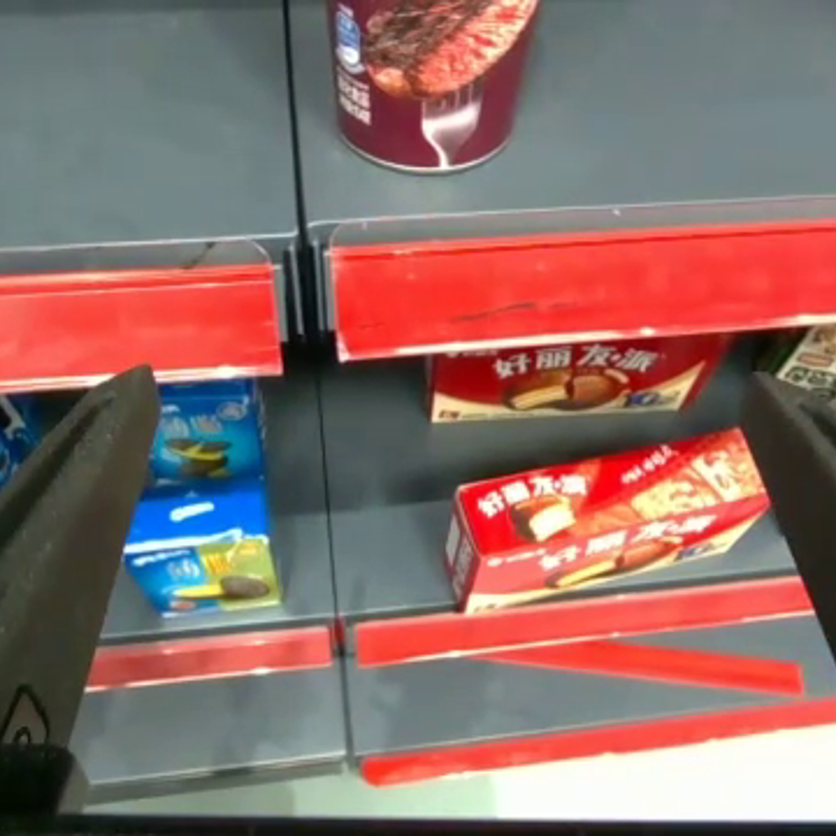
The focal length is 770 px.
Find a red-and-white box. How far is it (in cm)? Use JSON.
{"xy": [572, 525], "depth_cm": 47.3}
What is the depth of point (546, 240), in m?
0.246
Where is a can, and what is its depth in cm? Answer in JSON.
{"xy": [428, 54], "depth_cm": 21.9}
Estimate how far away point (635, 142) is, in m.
0.264
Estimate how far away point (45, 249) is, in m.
0.240
